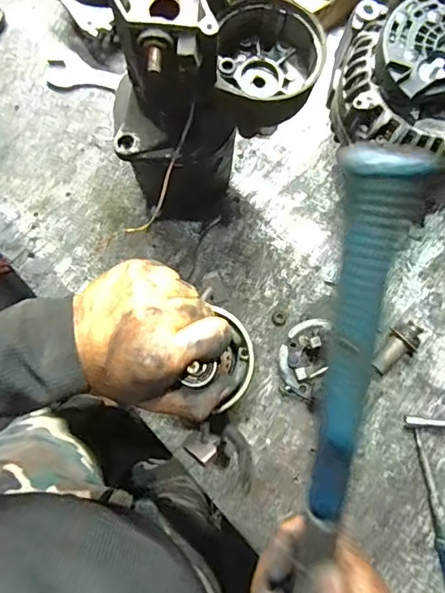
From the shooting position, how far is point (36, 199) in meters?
0.520

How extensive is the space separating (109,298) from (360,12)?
1.171 ft

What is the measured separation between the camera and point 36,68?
538 millimetres

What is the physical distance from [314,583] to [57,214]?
422mm

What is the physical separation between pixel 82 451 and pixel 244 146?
1.514ft

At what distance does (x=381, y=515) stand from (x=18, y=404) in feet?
1.200

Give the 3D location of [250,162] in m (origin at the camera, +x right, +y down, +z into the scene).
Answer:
(0.033, -0.159, 0.531)

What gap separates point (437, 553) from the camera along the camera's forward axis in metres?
0.489

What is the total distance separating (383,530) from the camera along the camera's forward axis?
493 millimetres

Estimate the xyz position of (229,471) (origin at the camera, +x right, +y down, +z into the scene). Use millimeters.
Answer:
(7, 169, 492)

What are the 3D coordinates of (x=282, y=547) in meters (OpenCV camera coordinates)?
(0.033, 0.136, 0.282)

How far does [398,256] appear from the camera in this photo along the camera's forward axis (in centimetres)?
52.1

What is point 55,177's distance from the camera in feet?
1.714

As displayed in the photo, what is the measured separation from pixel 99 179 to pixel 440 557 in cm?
52.0

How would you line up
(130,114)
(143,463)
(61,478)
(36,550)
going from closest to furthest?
1. (36,550)
2. (130,114)
3. (61,478)
4. (143,463)

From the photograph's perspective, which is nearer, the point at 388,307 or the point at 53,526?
the point at 53,526

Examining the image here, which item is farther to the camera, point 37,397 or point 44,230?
point 44,230

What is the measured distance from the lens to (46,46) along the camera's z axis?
0.542 meters

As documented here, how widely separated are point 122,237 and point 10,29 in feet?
1.004

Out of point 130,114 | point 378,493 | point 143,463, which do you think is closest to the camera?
point 130,114

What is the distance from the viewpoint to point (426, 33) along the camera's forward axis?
1.179 feet

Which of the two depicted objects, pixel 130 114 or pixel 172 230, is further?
pixel 172 230

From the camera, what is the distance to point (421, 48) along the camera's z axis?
14.10 inches
